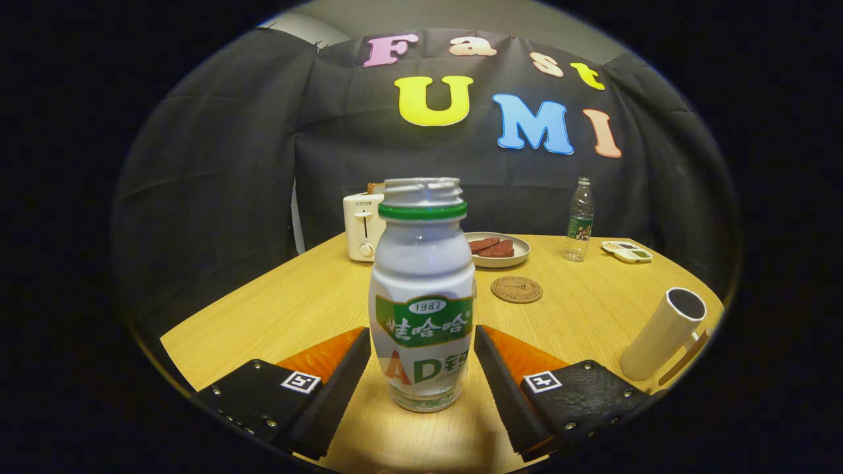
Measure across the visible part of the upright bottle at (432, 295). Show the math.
True size ≈ 5.3 cm
Opposite edges: (369, 295), (475, 295)
Size in the image = 475 − 369 = 106 px
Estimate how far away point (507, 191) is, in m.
0.733
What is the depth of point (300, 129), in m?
0.719
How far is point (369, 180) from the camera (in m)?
0.778
